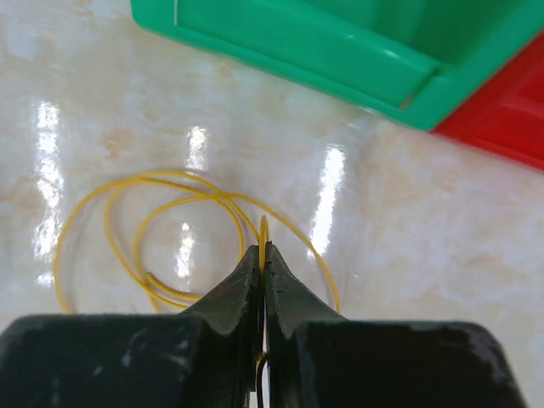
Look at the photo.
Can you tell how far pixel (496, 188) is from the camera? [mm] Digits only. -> 175
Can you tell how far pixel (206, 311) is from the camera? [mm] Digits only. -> 77
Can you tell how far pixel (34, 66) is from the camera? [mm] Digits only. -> 144
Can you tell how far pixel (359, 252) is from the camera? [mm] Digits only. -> 175
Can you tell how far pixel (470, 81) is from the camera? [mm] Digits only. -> 111
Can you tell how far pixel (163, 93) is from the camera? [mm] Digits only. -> 151
